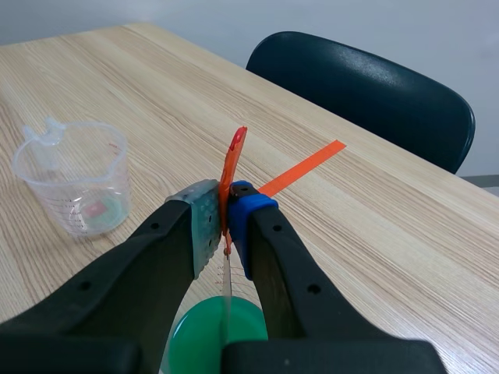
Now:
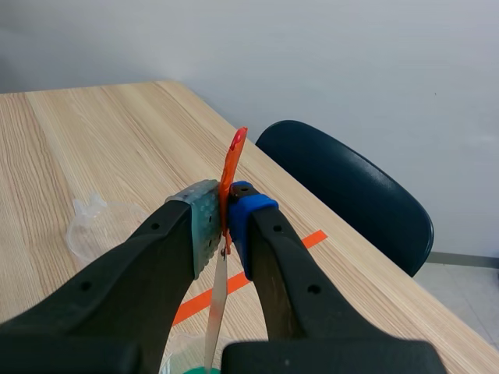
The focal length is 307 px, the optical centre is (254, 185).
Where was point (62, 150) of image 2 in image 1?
[21, 101]
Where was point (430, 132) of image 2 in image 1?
[440, 38]
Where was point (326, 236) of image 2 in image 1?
[344, 145]
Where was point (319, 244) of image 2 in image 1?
[337, 154]
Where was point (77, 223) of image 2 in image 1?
[29, 150]
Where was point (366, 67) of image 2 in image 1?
out of view
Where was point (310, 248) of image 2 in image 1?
[328, 160]
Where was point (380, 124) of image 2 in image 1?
[382, 38]
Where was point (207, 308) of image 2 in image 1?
hidden
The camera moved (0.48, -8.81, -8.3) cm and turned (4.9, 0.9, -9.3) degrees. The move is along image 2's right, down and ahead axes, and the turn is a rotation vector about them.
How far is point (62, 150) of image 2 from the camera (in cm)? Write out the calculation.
Match in image 1: (21, 101)
Lens distortion: too large to triangulate
Depth by eye: about 57.5 cm
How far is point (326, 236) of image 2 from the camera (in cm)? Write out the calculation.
Match in image 1: (344, 145)
Lens distortion: small
Corrected for the turn = (344, 145) rotated by (-4.9, -0.9, 9.3) degrees = (341, 186)
Disparity in y = 186 - 236 = -50 px
Pixels from centre = 186 - 185 = 1 px
Depth = (focal length * move down - pixels from centre * move ahead) / disparity = (307 * (-8.81) - 1 * (-8.3)) / (-50) = (-2704.67 - (-8.3)) / (-50) = -2696.37 / (-50) = 53.9 cm
